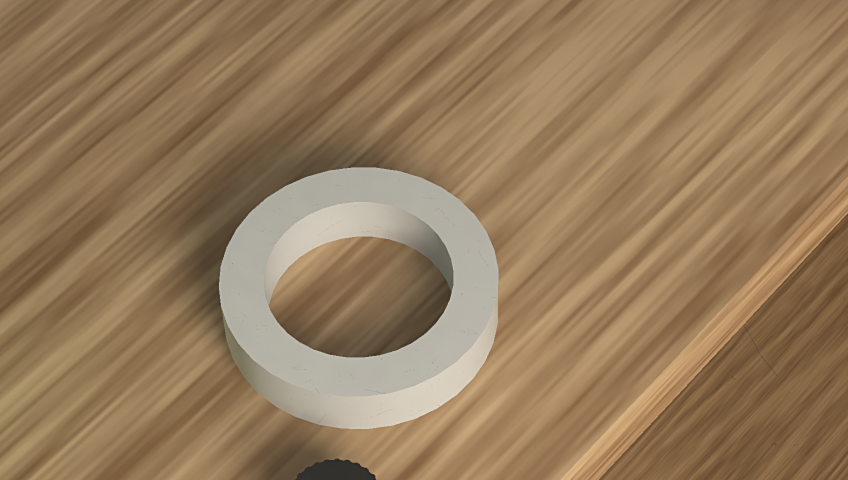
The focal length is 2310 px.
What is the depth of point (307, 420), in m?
0.913
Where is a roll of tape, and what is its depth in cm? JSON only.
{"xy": [372, 378], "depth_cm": 89.6}
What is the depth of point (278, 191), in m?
0.950
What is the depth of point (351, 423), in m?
0.908
